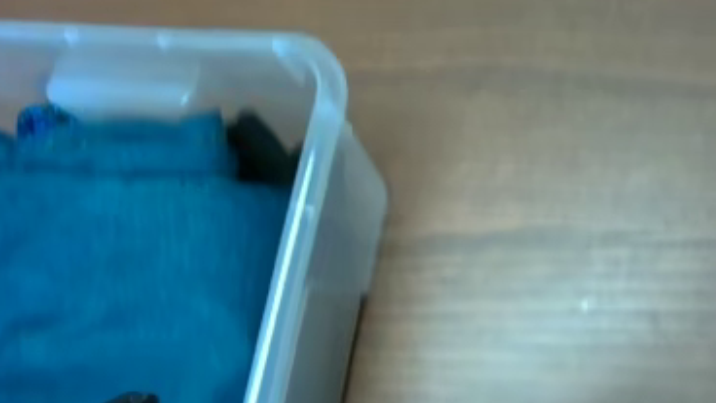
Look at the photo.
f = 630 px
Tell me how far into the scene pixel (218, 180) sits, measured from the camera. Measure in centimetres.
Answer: About 27.2 centimetres
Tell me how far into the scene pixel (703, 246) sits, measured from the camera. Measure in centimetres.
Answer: About 31.7 centimetres
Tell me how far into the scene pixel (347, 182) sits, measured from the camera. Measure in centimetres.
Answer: About 30.8 centimetres
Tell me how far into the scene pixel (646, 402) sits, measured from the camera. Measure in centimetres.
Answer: About 30.8 centimetres
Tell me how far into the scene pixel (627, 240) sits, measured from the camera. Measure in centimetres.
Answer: About 33.2 centimetres
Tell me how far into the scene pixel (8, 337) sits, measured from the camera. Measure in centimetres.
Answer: About 29.3 centimetres
